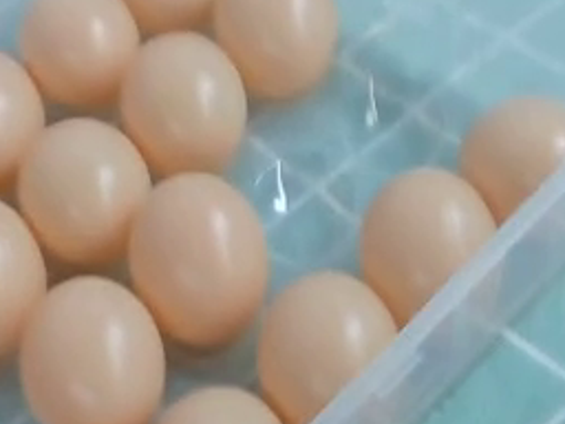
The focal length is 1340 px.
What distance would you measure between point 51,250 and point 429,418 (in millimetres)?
128

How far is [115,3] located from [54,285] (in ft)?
0.358

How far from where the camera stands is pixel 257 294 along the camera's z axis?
398 millimetres

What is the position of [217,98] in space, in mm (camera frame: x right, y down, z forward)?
(-21, -37, 442)

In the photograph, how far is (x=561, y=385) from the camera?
0.400 m

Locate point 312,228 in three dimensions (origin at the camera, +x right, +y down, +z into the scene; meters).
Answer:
(0.010, 0.005, 0.440)

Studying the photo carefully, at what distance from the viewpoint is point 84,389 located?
36.9 cm

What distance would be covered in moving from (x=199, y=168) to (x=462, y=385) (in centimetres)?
11.1

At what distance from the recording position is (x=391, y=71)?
0.482m

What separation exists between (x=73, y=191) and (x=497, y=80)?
0.501ft

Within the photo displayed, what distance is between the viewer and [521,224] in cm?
36.7

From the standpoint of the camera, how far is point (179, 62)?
1.464ft

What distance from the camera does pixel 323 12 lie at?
18.45 inches

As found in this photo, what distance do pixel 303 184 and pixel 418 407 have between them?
10.1 cm

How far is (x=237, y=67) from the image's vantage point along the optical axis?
0.464 meters

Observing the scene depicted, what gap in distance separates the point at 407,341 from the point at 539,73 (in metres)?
0.148

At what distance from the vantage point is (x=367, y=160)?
457mm

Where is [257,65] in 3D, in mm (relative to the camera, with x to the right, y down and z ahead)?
(-9, -50, 465)
